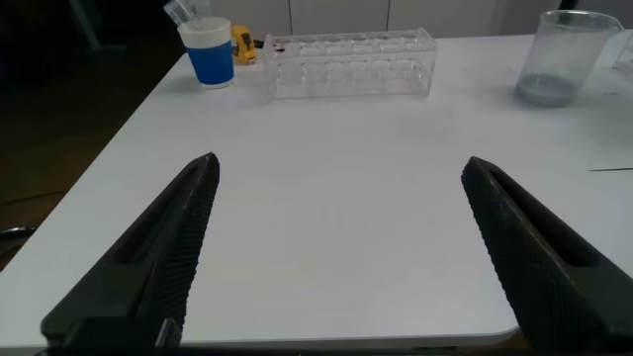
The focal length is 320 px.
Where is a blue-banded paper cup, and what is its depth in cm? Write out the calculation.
Location: (205, 35)
Edge pixels: (203, 19), (208, 87)
Span in the image = sqrt((208 - 203)**2 + (87 - 19)**2) = 68 px
Actual span ~ 10.4 cm
Distance from the camera = focal length * actual span / span in the image = 320 * 10.4 / 68 = 48.9 cm
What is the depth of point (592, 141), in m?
0.363
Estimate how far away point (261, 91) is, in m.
0.497
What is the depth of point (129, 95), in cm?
221.3
